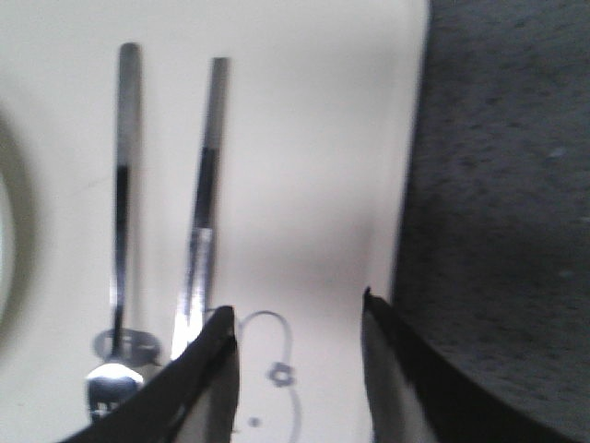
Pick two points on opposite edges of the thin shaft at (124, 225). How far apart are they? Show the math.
True size ≈ 13.9 cm
Edge pixels: (120, 355), (131, 43)
Size in the image = √((131 − 120)² + (355 − 43)²) = 312 px
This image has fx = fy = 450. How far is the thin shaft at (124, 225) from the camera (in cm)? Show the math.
Depth = focal length × true size / size in the image = 450 × 13.9 / 312 = 20.0 cm
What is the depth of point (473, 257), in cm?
19.6
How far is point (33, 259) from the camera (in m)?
0.209
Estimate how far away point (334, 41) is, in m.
0.199
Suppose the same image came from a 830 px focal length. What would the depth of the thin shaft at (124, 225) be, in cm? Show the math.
Depth = focal length × true size / size in the image = 830 × 13.9 / 312 = 37.0 cm
